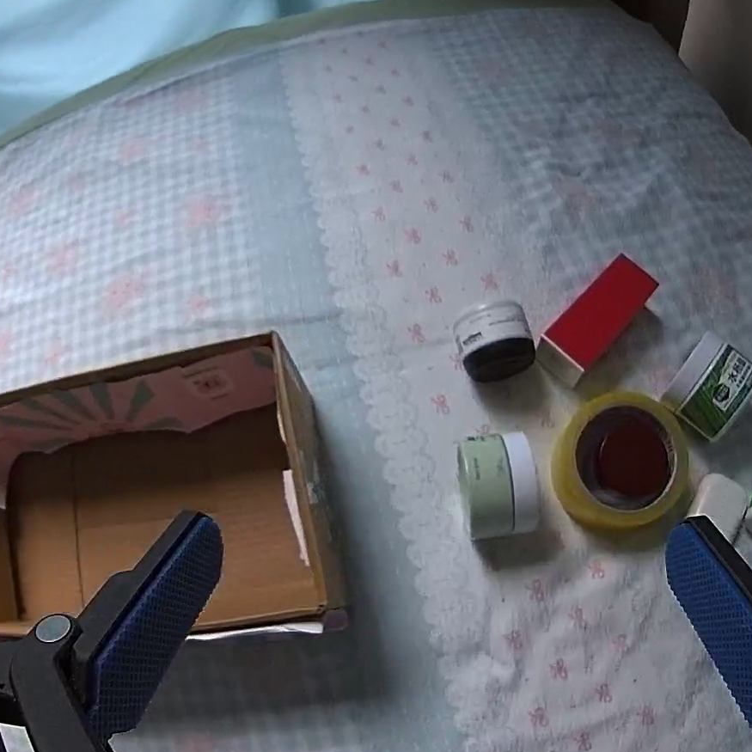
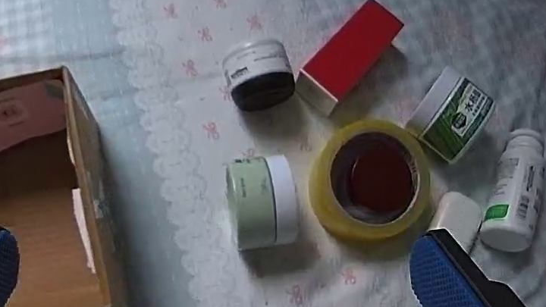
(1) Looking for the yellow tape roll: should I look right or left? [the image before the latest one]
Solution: right
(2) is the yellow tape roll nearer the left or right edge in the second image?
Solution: right
